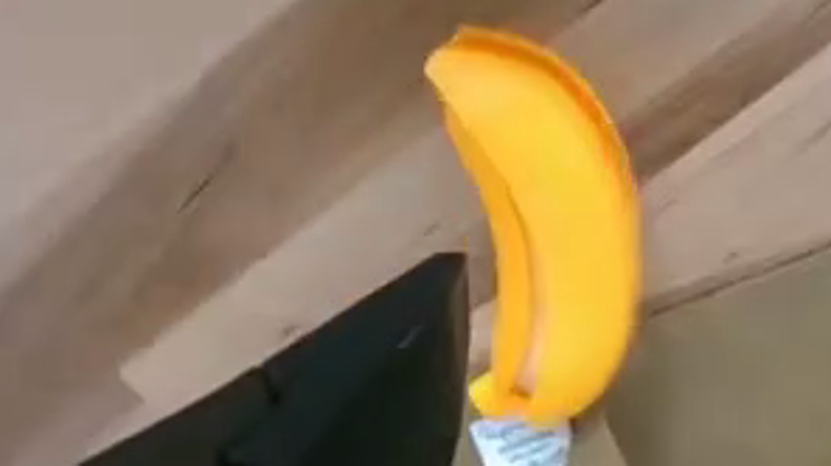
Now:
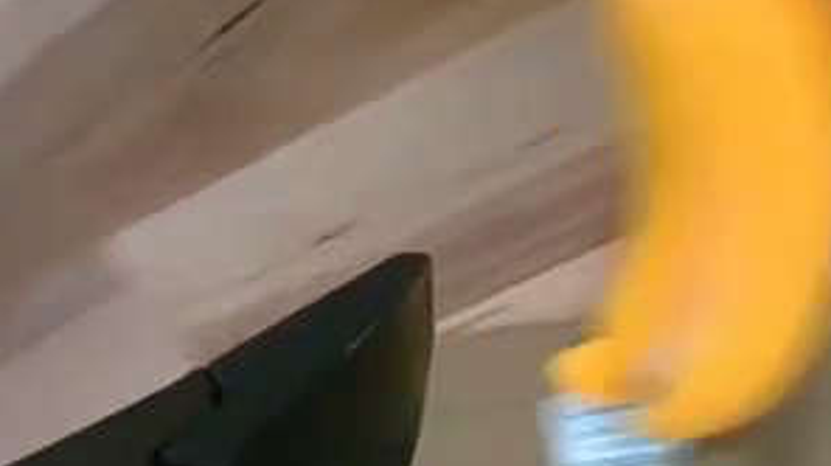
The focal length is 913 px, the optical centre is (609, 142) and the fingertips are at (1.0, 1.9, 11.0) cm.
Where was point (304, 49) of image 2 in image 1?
[253, 198]
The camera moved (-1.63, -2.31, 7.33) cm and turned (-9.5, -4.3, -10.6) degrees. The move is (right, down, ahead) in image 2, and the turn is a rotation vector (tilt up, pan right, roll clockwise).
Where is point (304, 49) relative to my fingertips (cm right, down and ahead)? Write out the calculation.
Same point in image 1: (253, 198)
Lens distortion: small
Corrected for the turn = (253, 198) rotated by (9.5, 4.3, 10.6) degrees = (336, -12)
Parallax in y = -12 − 49 = -61 px
Pixels from centre = -12 − 142 = -154 px
Depth = (focal length × move down − pixels from centre × move ahead) ÷ parallax = (913 × (-2.31) − (-154) × 7.33) ÷ (-61) = (-2109.03 − (-1128.82)) ÷ (-61) = -980.21 ÷ (-61) = 16.1 cm
Right of the camera = (x − centre x) × depth ÷ focal length = (304 − 609) × 16.1 ÷ 913 = -5.4 cm
Down from the camera = (y − centre y) × depth ÷ focal length = (49 − 142) × 16.1 ÷ 913 = -1.6 cm
Offset = (right, down, depth) − fingertips = (-5.4, -1.6, 16.1) − (1.0, 1.9, 11.0) = (-6.4, -3.5, 5.1) cm
If I closed now, would that point be between the fingertips? no
